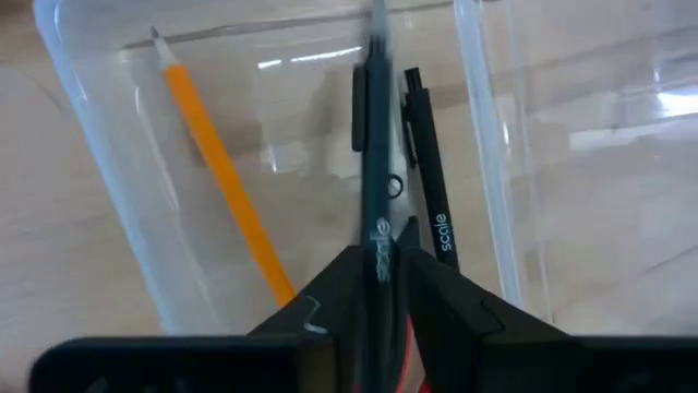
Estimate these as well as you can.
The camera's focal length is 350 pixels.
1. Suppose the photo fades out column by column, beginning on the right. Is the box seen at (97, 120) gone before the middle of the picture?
no
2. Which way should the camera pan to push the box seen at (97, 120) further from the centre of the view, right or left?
right
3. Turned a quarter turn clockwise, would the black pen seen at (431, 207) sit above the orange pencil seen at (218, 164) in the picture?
no
